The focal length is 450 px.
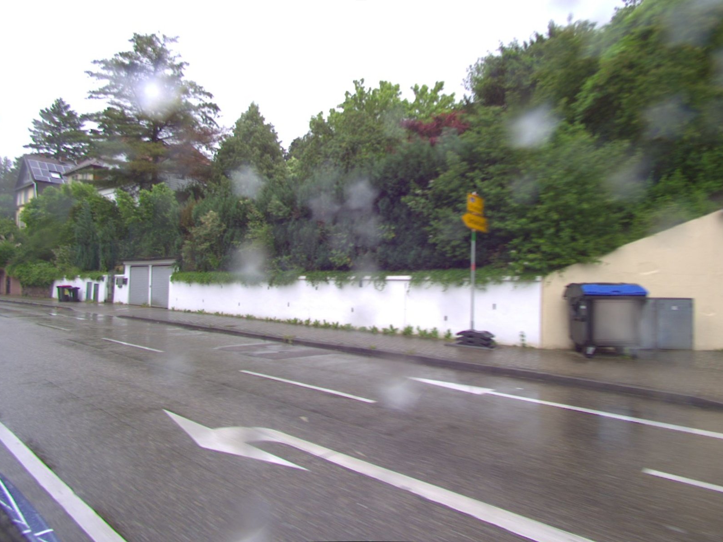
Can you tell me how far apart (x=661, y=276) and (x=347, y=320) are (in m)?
8.21

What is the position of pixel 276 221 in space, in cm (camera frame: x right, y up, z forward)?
(-316, 180, 1688)

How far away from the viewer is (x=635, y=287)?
8.66 m

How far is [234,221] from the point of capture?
740 inches

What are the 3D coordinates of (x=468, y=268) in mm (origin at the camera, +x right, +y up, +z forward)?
(2697, 70, 11281)

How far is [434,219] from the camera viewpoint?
11680 mm

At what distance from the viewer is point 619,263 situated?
387 inches

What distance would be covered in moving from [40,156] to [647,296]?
7649 centimetres

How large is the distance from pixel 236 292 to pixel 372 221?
7.27 m

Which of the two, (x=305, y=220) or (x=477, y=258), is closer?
(x=477, y=258)

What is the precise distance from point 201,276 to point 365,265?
29.9ft

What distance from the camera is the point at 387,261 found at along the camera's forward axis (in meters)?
13.2

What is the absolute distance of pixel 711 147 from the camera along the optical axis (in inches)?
437

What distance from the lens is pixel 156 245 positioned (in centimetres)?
3093

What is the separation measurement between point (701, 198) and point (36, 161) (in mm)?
74971

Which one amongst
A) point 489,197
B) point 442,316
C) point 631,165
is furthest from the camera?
point 442,316

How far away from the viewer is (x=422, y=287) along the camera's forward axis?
12038mm

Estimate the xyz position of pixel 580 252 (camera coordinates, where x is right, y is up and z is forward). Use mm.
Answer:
(4817, 389, 9864)

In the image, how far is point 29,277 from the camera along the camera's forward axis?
35150 mm

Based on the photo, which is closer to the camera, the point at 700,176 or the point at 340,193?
the point at 700,176

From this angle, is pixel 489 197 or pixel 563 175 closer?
pixel 563 175

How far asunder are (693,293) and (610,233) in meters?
2.22

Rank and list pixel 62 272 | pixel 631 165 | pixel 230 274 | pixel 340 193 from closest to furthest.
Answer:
pixel 631 165 → pixel 340 193 → pixel 230 274 → pixel 62 272
